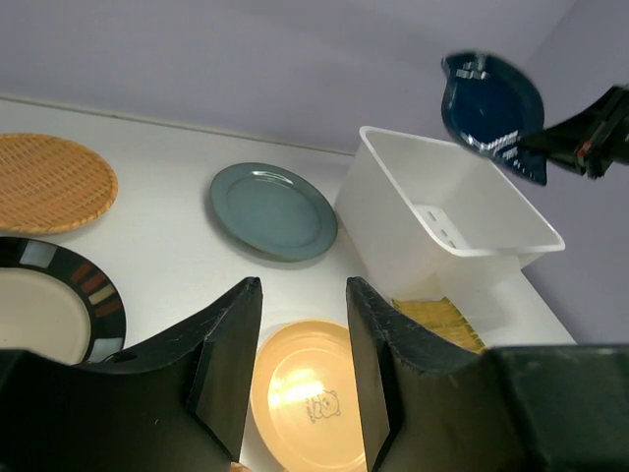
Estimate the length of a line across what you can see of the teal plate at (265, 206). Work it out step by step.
Physical span ≈ 21.7 cm
Edges: (213, 180), (333, 240)
Apparent span = √((333 - 213)² + (240 - 180)²) = 134 px
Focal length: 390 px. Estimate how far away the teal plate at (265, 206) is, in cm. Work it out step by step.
Depth = focal length · physical span / apparent span = 390 · 21.7 / 134 = 63.2 cm
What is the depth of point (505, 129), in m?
0.508
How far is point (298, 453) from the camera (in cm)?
40.3
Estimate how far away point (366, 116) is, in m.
0.859
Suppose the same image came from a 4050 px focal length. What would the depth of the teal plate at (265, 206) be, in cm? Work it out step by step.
Depth = focal length · physical span / apparent span = 4050 · 21.7 / 134 = 655.9 cm
